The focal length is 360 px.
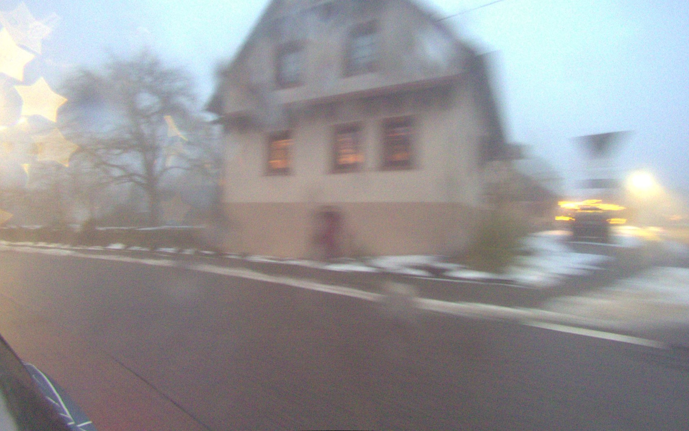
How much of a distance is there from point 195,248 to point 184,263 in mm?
3271

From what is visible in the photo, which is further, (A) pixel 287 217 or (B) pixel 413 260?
(A) pixel 287 217

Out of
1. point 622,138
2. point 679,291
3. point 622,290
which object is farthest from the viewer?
point 622,138

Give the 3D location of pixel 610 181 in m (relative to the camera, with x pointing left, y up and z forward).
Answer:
(-5.86, 0.69, 7.72)

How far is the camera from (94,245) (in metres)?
16.8

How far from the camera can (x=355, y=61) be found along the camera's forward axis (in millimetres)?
1114

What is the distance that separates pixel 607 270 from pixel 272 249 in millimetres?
8980

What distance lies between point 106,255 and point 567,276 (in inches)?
579

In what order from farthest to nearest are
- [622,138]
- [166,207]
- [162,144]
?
[166,207], [162,144], [622,138]

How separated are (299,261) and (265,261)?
3.26ft

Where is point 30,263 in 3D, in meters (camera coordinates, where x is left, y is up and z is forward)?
(10.30, -1.60, 11.94)

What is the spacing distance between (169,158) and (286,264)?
15.8 m

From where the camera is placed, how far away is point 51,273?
31.4 feet

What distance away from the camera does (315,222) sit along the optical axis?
11.1 metres

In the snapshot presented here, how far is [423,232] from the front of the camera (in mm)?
9492

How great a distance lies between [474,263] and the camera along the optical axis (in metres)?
7.69

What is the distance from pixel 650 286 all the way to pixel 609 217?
10469 millimetres

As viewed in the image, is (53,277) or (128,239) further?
(128,239)

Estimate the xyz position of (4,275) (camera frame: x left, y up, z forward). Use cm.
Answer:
(890, -158, 953)

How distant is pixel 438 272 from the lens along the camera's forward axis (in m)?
7.93

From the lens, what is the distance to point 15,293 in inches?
280

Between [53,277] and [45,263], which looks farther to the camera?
[45,263]

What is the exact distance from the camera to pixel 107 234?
16900mm
